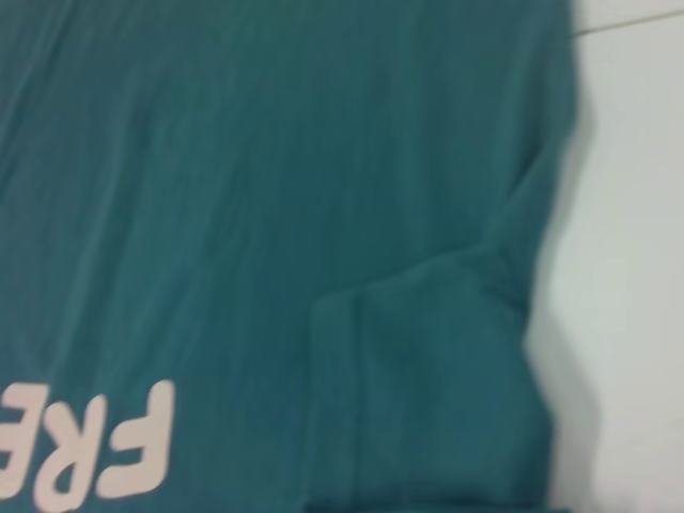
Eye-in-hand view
- Can you estimate how far the point at (583, 466) is from the point at (144, 143) (cm)? Return JSON.
- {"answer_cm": 28.8}
- How much distance separates the camera from the point at (164, 488) (cm)? Return JSON.
- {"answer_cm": 26.8}
- Judging by depth only, is the point at (607, 475) nearer to the viewer than the point at (144, 143)? Return JSON.
- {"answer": true}
